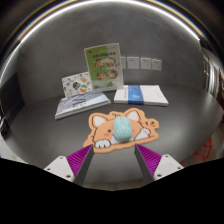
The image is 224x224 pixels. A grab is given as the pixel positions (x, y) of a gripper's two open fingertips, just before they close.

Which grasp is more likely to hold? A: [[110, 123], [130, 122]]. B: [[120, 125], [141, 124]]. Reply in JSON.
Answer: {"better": "A", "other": "finger_hits_object"}

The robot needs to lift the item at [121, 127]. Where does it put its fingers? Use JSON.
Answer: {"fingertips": [[111, 130], [133, 129]]}

